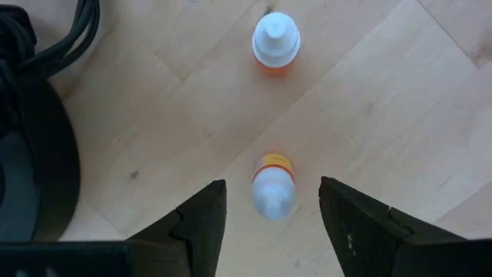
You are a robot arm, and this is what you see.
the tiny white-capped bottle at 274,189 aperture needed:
1.7 cm
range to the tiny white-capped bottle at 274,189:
9.9 cm
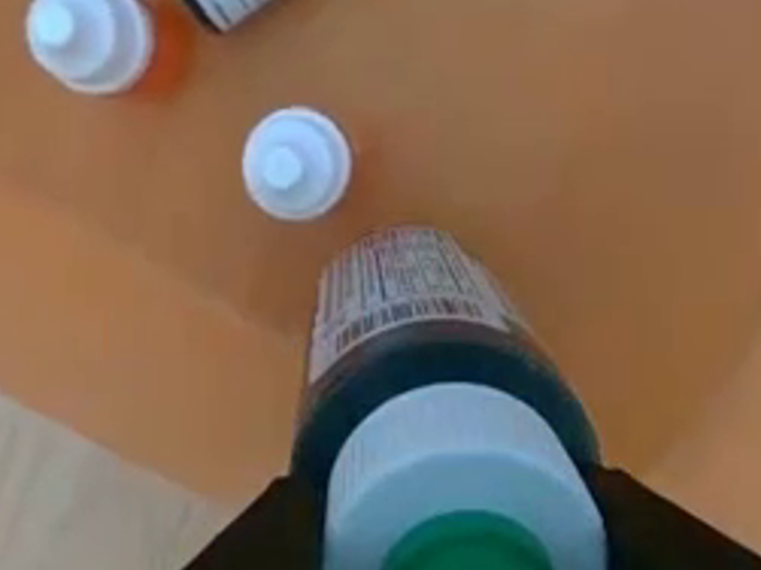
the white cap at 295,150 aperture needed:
1.7 cm
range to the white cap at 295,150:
15.0 cm
